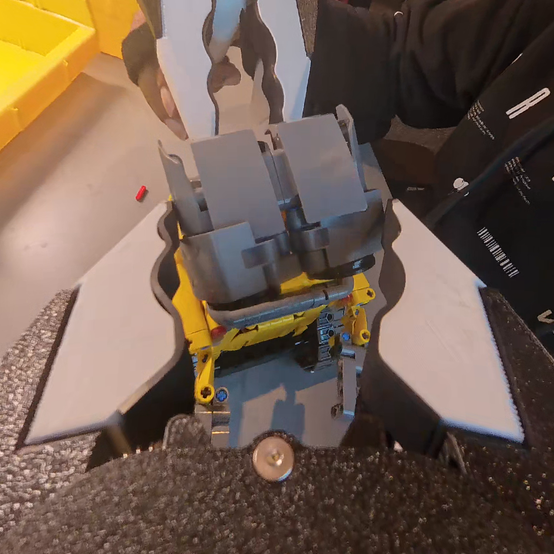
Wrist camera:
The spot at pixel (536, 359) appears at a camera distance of 7.3 cm.
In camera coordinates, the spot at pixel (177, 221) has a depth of 12.7 cm.
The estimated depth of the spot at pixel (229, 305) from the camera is 13.8 cm.
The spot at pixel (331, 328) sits 20.7 cm from the camera.
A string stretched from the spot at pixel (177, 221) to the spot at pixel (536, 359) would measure 11.1 cm.
